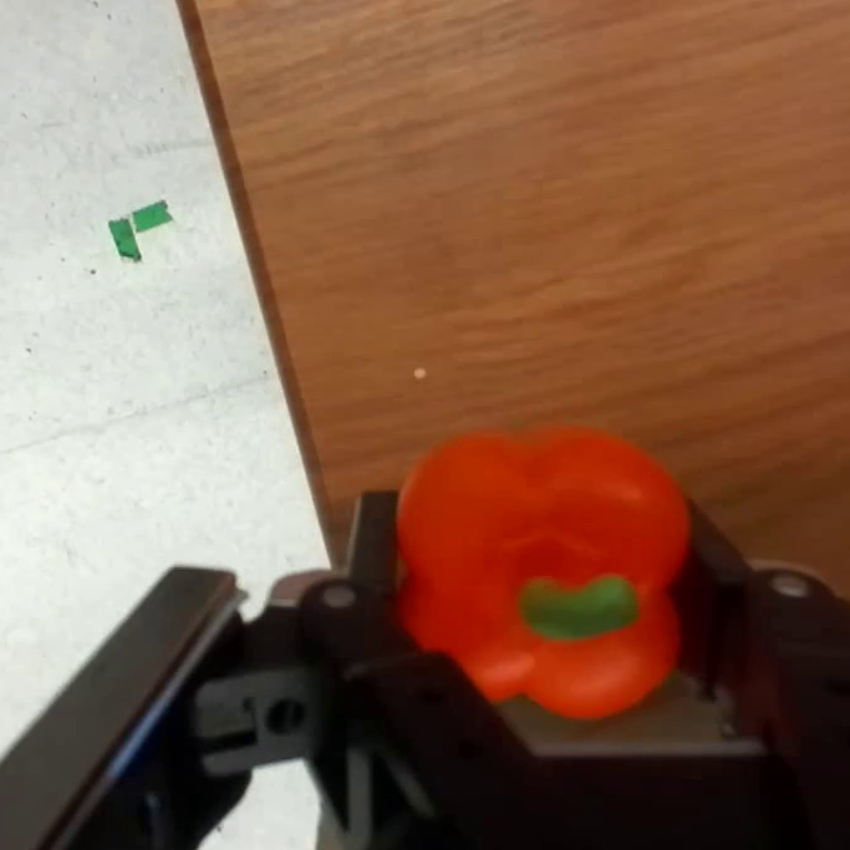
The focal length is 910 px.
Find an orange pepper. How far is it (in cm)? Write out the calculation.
Position in the image: (543, 514)
Edges: (402, 555), (672, 582)
Span in the image = sqrt((672 - 402)^2 + (582 - 555)^2) = 271 px
True span ≈ 4.1 cm
Depth = focal length * true span / span in the image = 910 * 4.1 / 271 = 13.8 cm
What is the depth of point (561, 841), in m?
0.073
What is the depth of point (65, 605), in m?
1.132
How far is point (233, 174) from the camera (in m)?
0.235
